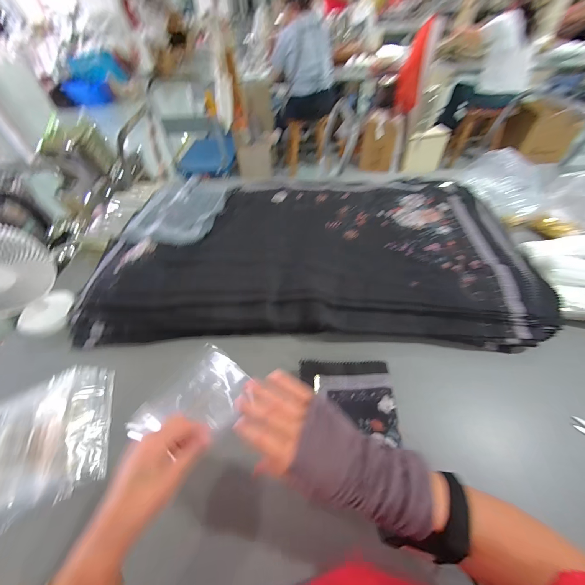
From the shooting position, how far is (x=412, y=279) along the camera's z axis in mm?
607

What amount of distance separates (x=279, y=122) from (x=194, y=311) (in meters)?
2.268

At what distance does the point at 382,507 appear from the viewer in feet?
0.854

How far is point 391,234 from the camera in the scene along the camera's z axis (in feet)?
2.320

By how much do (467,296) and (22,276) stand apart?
0.982m

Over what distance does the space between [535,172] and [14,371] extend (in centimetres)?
150.6

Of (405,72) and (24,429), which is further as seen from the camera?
(405,72)

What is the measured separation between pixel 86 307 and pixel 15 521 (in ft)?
1.255

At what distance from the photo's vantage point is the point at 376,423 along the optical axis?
458mm

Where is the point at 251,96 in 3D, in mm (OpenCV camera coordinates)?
(-348, -1668, 2179)

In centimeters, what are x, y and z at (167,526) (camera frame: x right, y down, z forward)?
(-18.8, 35.2, 38.5)

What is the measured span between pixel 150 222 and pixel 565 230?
1.195 metres

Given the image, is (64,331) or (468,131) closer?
(64,331)

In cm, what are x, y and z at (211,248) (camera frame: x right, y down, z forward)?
(-21.8, -11.7, 68.4)

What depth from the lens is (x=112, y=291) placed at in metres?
0.609

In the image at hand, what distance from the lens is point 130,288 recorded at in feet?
1.999

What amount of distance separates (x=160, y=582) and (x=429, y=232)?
0.873 metres

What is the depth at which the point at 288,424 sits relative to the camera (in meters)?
0.283

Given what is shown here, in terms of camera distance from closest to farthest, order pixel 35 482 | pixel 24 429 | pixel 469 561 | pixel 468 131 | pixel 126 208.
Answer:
pixel 469 561 → pixel 35 482 → pixel 24 429 → pixel 126 208 → pixel 468 131

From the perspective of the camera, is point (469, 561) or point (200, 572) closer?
point (469, 561)

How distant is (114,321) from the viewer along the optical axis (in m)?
0.592

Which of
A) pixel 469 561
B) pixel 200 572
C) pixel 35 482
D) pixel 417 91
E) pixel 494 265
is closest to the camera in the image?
pixel 469 561

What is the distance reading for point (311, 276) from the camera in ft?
1.892
